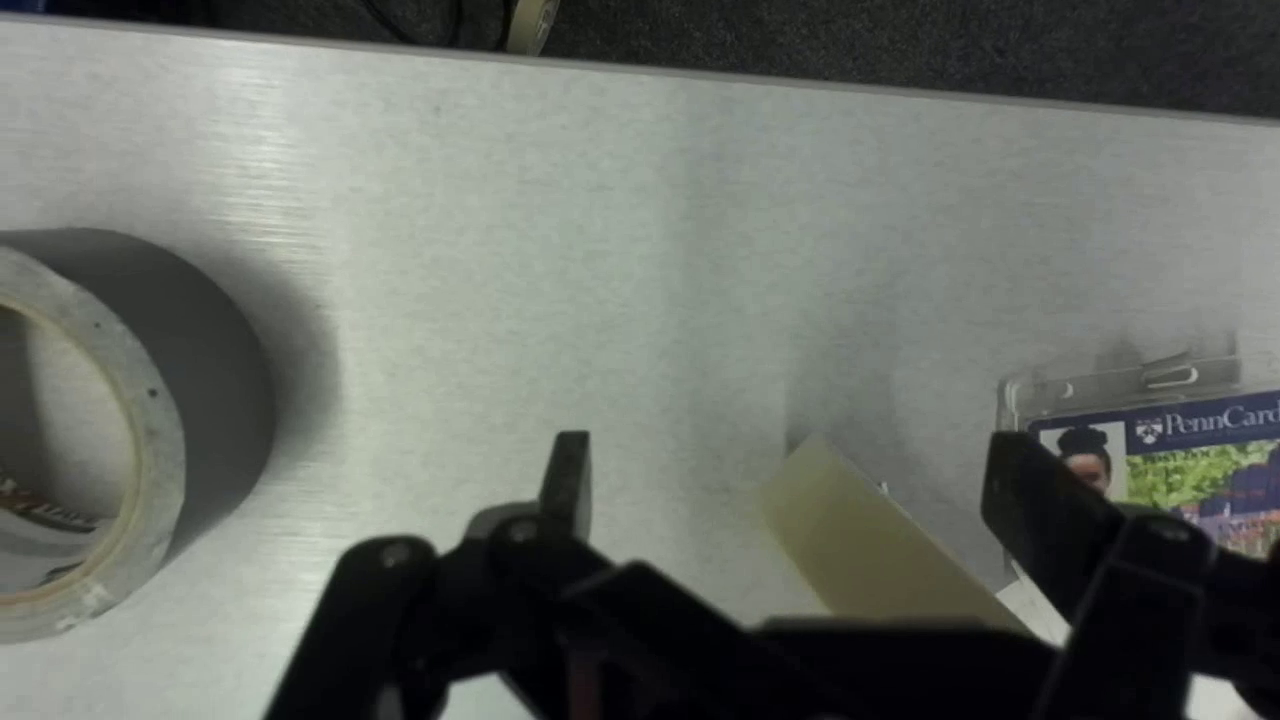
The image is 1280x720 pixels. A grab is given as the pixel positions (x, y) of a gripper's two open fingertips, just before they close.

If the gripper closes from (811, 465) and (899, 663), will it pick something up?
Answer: Yes

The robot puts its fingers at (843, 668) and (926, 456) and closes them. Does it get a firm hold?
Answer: Yes

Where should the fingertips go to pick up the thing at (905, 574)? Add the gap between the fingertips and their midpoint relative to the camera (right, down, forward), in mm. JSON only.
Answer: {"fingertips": [[788, 614], [960, 503]], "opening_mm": 50, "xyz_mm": [57, 48, 180]}

